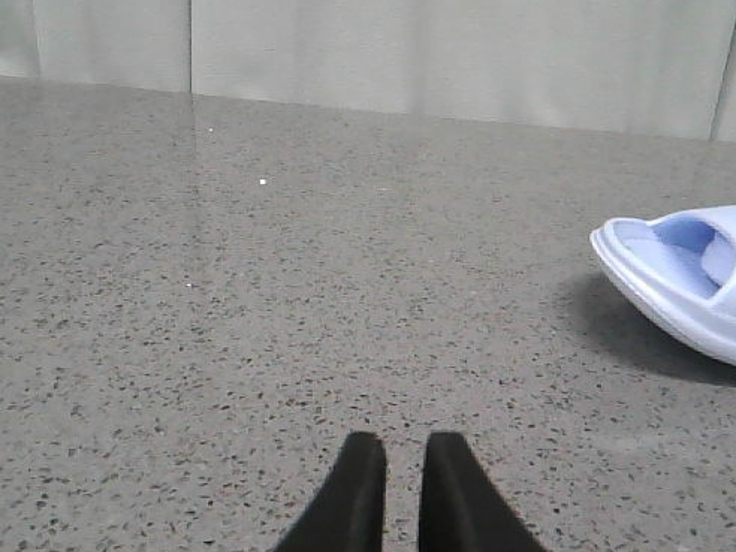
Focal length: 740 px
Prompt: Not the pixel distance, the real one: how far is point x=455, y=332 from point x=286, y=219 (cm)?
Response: 13.6 cm.

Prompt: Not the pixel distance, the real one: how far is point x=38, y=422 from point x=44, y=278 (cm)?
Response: 10.1 cm.

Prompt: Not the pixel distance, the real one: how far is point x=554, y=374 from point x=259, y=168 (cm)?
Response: 25.9 cm.

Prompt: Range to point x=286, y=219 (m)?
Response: 0.401 m.

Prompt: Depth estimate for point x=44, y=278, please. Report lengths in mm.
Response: 325 mm.

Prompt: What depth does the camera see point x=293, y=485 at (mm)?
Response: 221 mm.

